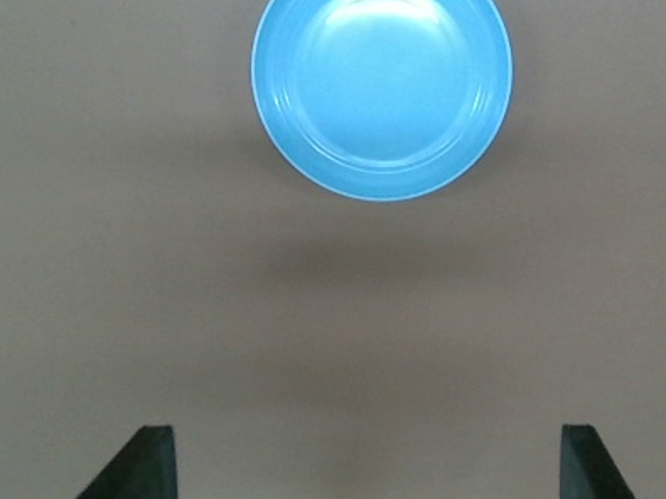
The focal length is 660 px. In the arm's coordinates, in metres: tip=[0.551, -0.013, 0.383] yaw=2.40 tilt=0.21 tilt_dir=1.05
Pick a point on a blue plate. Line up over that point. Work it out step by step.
Blue plate: pixel (381, 49)
Going straight down, the gripper lands at: (375, 135)
Offset right in the image ~ 0.008 m
Offset up in the image ~ 0.067 m
Image right, in the arm's axes = (cos(yaw), sin(yaw)) = (cos(2.40), sin(2.40)) = (-0.737, 0.675)
Image up, in the arm's axes = (-sin(yaw), cos(yaw)) = (-0.675, -0.737)
Move = offset right * image right + offset up * image up = 0.008 * (-0.737, 0.675) + 0.067 * (-0.675, -0.737) = (-0.051, -0.044) m
Goal = tip + move = (0.551, -0.013) + (-0.051, -0.044) = (0.500, -0.057) m
Length of the move = sqrt((-0.051)**2 + (-0.044)**2) = 0.067 m
Lined up before the move (within 0.02 m)? 0.067 >= 0.02, so no
